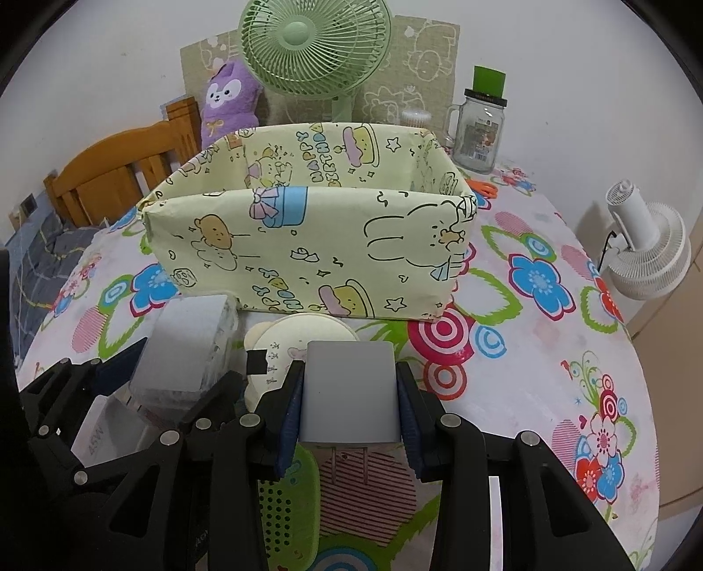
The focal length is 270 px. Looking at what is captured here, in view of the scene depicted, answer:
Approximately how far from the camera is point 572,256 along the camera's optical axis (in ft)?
0.808

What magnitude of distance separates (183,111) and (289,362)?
626 mm

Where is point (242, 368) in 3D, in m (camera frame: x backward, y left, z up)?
(-0.163, 0.069, -0.044)

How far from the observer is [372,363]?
111 mm

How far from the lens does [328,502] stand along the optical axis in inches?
4.45

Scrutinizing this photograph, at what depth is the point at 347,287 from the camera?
0.516 ft

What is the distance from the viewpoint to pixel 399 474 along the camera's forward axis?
0.123 metres

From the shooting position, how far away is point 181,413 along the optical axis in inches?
4.71

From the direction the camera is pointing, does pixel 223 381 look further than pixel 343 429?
Yes

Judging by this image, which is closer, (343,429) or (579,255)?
(343,429)

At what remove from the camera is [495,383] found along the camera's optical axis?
154 millimetres

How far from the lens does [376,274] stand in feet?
0.482

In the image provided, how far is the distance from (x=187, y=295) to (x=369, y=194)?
6.04 inches

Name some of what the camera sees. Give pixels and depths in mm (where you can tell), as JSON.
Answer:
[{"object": "open yellow cartoon-print storage box", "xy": [317, 246], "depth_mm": 134}, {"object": "green perforated basket", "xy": [290, 505], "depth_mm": 104}, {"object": "cream round case", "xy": [308, 334]}, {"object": "white plug charger", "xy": [349, 391], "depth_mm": 103}]

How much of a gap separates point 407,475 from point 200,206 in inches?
7.00

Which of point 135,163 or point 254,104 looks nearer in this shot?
point 254,104

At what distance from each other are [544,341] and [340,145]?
0.247m

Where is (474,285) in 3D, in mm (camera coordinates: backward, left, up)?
(-211, -105, 13)
